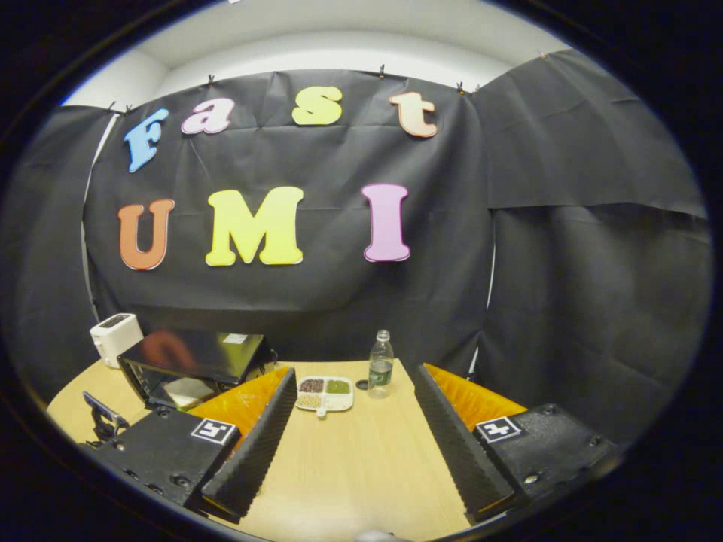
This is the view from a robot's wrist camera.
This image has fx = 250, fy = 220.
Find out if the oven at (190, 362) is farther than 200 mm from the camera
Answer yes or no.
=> yes
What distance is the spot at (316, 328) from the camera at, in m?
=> 0.789 m
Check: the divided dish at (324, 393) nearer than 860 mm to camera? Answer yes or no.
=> yes
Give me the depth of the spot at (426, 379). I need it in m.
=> 0.124 m
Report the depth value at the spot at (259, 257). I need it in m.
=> 0.744 m
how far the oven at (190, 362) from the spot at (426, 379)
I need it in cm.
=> 47.8 cm
